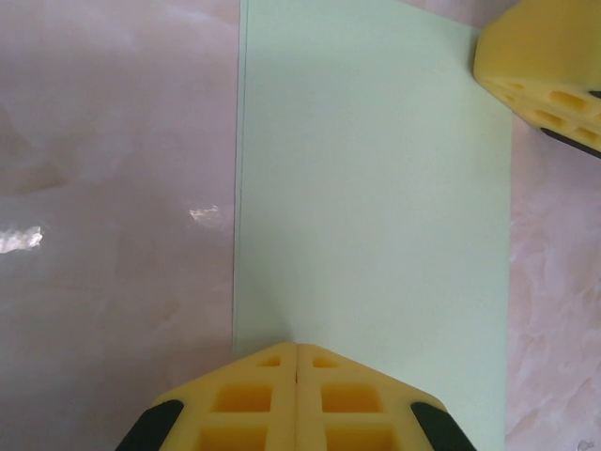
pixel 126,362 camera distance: 78 millimetres
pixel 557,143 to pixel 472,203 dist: 50 millimetres
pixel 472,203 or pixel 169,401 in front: pixel 169,401
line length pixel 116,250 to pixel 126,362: 24 millimetres
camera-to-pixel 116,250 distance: 76 millimetres
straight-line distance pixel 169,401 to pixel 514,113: 134 millimetres
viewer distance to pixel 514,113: 125 millimetres
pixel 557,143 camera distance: 137 millimetres
